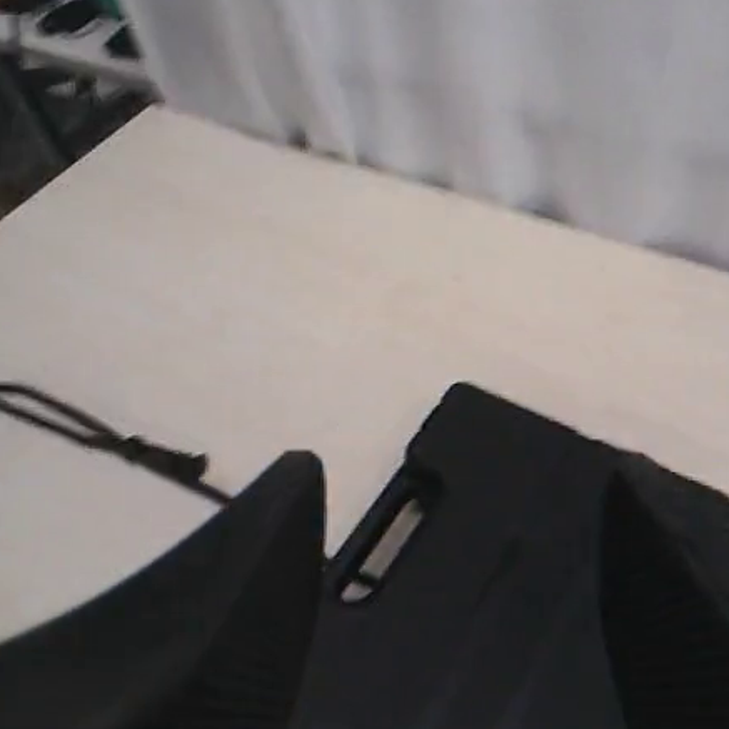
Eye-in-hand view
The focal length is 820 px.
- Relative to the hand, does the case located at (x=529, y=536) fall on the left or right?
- Right
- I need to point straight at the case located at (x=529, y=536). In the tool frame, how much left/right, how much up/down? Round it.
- Right: 6 cm / down: 23 cm
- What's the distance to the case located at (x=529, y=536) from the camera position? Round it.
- 51 cm
